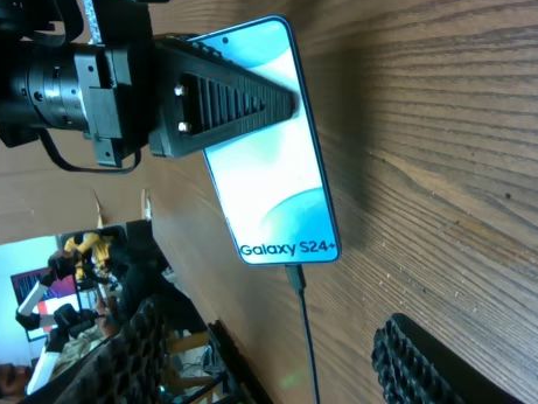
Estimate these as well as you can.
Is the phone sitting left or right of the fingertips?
I'd say left.

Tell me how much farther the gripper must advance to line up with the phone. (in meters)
0.15 m forward.

